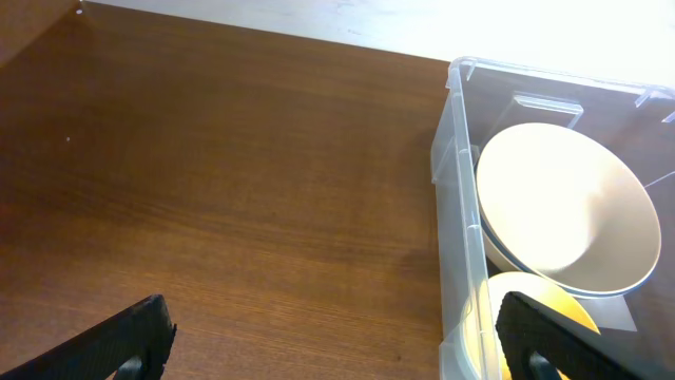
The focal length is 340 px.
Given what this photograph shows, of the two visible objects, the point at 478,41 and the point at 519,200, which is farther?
the point at 478,41

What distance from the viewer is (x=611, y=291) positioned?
0.324 m

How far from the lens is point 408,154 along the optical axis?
489mm

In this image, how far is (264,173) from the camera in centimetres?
44.4

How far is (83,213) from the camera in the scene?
388 mm

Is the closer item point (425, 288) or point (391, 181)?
point (425, 288)

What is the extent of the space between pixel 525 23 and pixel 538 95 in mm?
219

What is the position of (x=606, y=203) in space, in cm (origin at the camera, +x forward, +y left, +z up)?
(40.4, -32.0, -1.5)

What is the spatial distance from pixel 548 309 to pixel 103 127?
543 mm

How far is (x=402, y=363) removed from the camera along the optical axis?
33.3cm

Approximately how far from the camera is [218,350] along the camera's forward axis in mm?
323

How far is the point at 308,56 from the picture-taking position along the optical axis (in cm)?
59.6

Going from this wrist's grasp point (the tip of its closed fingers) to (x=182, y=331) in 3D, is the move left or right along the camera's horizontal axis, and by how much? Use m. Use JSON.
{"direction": "left", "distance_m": 0.150}

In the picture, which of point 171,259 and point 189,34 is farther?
point 189,34

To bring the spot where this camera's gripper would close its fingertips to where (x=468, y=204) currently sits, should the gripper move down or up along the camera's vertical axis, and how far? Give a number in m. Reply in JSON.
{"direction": "up", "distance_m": 0.023}

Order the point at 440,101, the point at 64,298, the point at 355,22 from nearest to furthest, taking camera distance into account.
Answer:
1. the point at 64,298
2. the point at 440,101
3. the point at 355,22

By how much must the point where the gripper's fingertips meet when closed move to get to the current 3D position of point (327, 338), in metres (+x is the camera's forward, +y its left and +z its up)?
(0.244, 0.010, -0.113)

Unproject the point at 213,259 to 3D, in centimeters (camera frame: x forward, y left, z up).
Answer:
(37.3, 13.7, -7.5)

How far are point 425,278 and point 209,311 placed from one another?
233 mm

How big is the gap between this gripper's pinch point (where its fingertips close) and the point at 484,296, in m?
0.180

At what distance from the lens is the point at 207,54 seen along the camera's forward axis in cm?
57.1

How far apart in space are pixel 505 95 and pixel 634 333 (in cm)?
30.4

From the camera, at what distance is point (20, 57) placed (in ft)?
1.710

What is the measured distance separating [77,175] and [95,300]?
168mm

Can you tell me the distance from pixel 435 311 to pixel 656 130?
1.167 ft

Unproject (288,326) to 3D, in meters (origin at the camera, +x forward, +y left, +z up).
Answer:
(0.342, 0.050, -0.136)

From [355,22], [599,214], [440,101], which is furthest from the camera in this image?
[355,22]
